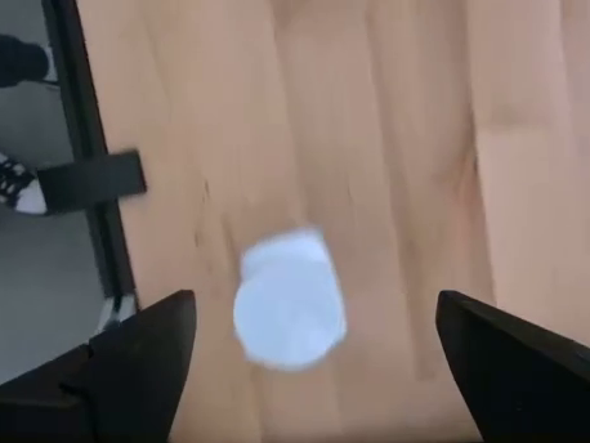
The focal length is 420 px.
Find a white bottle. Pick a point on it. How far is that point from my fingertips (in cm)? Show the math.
Where the fingertips would meet: pixel (321, 306), depth ≈ 10.9 cm
White bottle: pixel (289, 307), depth ≈ 14.5 cm
Ahead = object depth - fingertip depth = 14.5 - 10.9 = 3.6 cm
Right of the fingertips ≈ -0.8 cm
Down from the fingertips ≈ 0.6 cm
Distance = sqrt(ahead^2 + right^2 + down^2) = sqrt(3.6^2 + (-0.8)^2 + 0.6^2) = 3.7 cm
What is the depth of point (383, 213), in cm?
22.1
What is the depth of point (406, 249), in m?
0.22
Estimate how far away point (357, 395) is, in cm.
23.5
